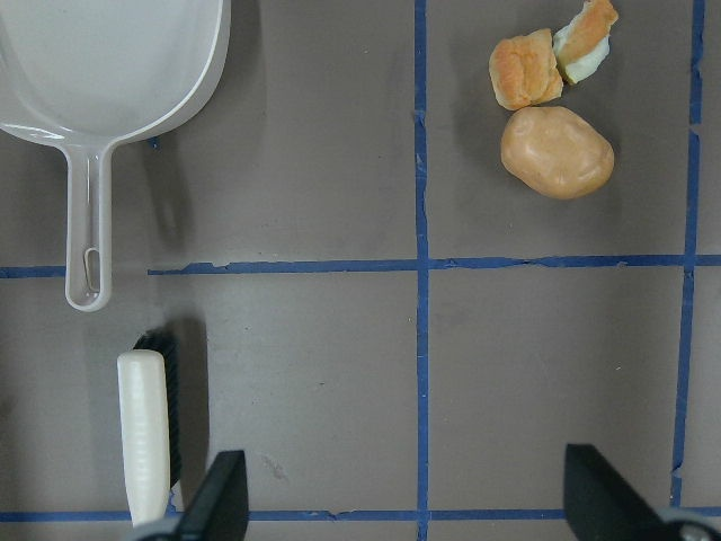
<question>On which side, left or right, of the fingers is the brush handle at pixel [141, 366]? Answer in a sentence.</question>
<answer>The brush handle at pixel [141, 366] is positioned to the gripper's left.</answer>
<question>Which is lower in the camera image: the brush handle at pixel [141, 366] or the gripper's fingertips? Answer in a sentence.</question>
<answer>In the camera image, the gripper's fingertips appear lower than the brush handle at pixel [141, 366].</answer>
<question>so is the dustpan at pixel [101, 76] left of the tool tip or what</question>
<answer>yes</answer>
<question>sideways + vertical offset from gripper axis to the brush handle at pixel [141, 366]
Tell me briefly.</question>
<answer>Go 19.5 cm left and 5.1 cm down.</answer>
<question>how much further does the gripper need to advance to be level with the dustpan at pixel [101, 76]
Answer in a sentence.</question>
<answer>In the gripper's forward direction, the gap from the tips to the dustpan at pixel [101, 76] measures 32.2 cm.</answer>
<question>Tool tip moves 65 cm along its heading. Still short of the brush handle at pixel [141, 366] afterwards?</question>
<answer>no</answer>
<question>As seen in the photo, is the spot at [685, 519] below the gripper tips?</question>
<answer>Yes.</answer>
